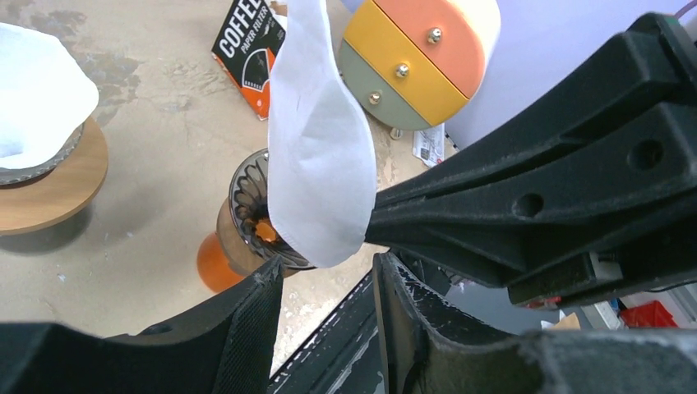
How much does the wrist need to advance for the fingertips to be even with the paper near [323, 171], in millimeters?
16 mm or so.
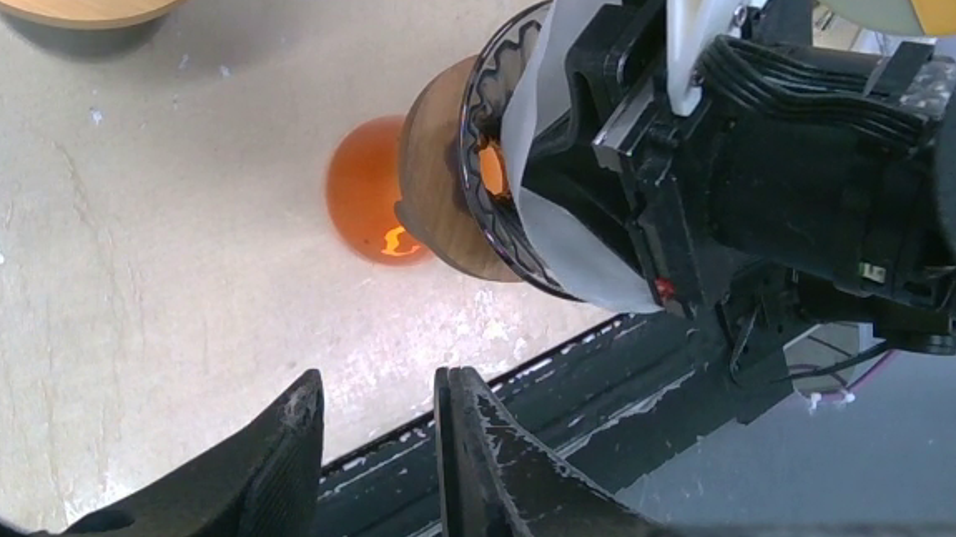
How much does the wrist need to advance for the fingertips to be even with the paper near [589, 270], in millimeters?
69 mm or so.
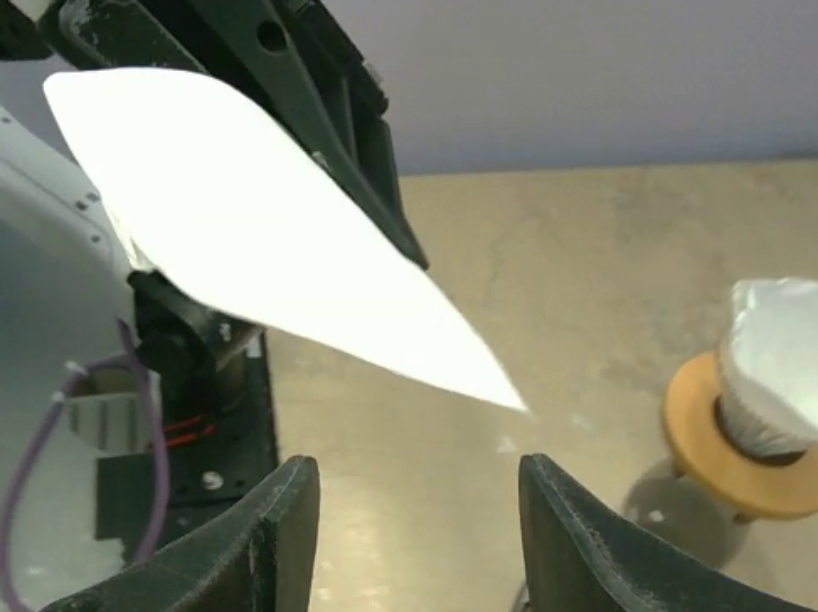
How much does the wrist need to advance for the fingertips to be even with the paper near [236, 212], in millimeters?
70 mm or so.
